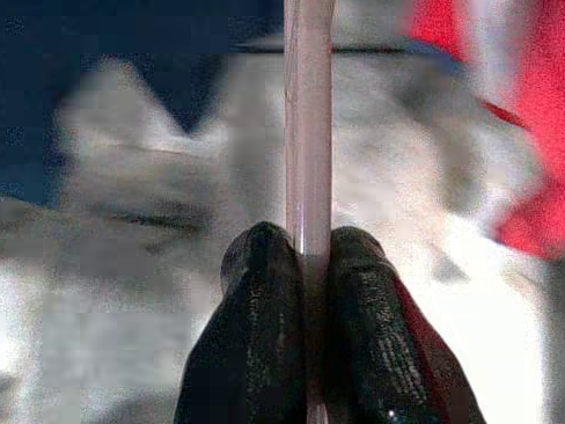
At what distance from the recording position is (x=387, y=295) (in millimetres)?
69

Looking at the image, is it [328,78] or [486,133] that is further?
[486,133]

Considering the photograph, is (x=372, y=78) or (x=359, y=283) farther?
(x=372, y=78)

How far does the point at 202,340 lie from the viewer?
0.065m

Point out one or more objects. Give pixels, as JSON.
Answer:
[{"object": "thin pale hanger", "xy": [310, 82]}]

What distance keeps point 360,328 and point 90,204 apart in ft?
2.914

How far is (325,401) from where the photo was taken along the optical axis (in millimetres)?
74

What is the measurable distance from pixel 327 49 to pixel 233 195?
0.773m

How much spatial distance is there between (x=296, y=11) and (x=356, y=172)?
77.4 cm

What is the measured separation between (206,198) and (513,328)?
1.803 feet

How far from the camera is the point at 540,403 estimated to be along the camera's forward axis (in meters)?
0.709

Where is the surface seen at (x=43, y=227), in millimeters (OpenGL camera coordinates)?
(-451, -30, -867)

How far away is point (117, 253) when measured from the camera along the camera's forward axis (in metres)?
0.834

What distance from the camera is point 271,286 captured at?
70 millimetres

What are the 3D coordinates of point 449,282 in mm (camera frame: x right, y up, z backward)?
(268, -112, -760)

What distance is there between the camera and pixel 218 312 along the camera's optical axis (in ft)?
0.226

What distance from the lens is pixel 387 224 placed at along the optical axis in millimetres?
799
